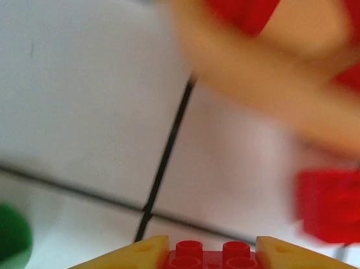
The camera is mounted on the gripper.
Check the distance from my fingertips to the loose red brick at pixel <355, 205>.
0.067 m.
